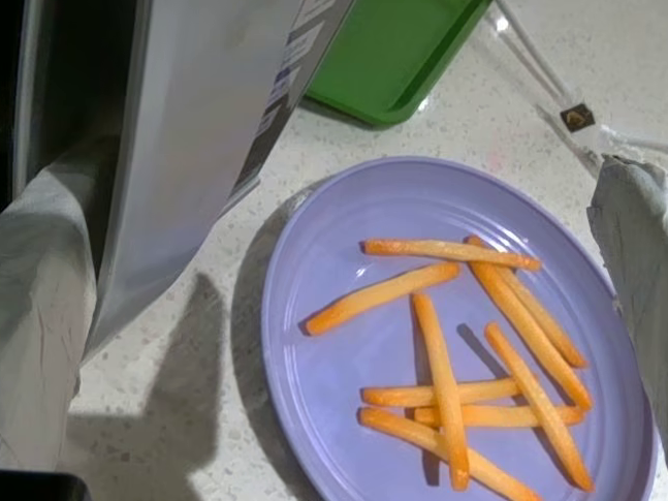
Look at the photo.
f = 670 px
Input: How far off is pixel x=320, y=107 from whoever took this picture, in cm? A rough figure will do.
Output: Approx. 36 cm
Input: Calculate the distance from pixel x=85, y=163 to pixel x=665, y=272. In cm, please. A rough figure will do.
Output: Approx. 9 cm
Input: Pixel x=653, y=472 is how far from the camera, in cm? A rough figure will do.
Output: Approx. 31 cm
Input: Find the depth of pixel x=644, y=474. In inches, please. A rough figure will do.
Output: Approx. 12 in
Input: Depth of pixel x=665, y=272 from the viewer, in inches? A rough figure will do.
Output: Approx. 4 in
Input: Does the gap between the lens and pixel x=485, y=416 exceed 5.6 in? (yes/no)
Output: Yes
